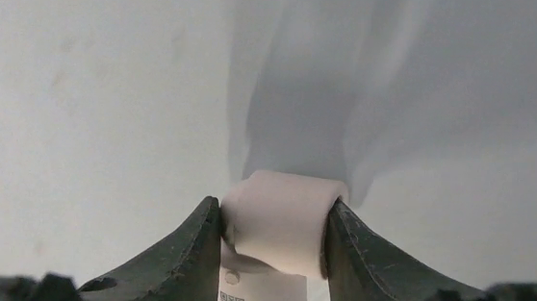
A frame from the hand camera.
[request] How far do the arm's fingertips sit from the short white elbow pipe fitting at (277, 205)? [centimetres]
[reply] roughly 1.8 cm
